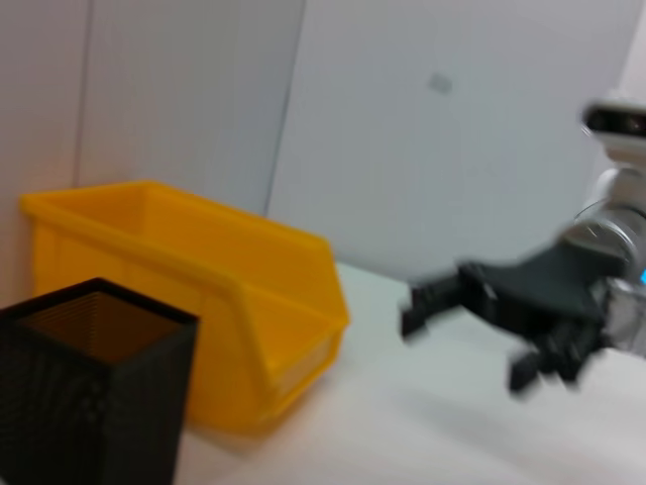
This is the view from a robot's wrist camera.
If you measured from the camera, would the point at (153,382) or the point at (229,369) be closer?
the point at (153,382)
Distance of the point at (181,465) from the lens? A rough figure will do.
39 cm
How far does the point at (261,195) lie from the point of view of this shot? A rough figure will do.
86 cm
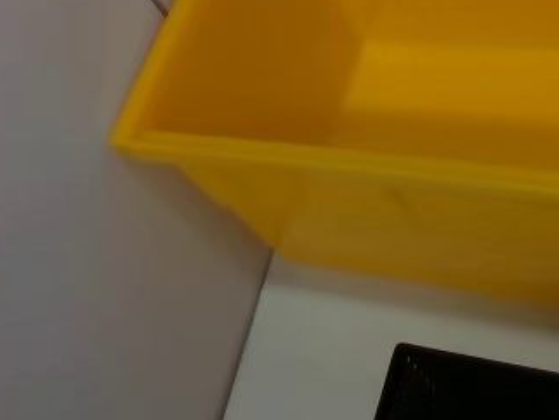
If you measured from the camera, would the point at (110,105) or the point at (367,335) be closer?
the point at (110,105)
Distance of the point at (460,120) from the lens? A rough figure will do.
44 cm
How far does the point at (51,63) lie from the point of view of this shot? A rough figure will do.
33 cm
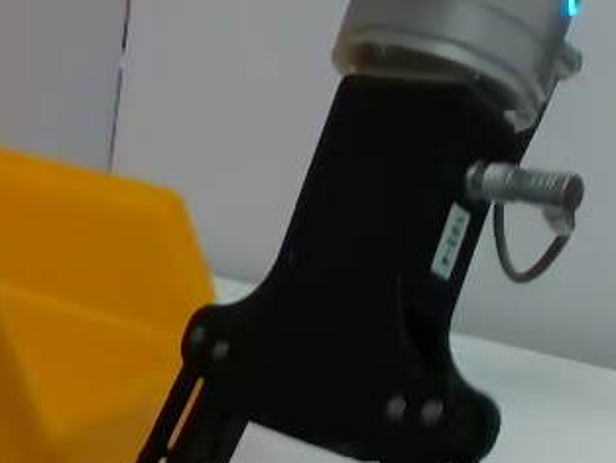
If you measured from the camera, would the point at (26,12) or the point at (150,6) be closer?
the point at (26,12)
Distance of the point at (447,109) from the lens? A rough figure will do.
29 cm
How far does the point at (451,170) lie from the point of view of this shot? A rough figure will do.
29 cm
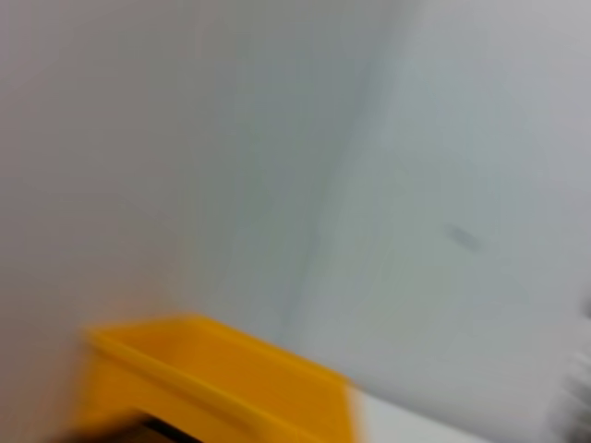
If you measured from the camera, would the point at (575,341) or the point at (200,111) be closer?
the point at (200,111)
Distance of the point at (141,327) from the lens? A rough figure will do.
47 cm
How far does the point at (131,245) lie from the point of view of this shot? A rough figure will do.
44 cm
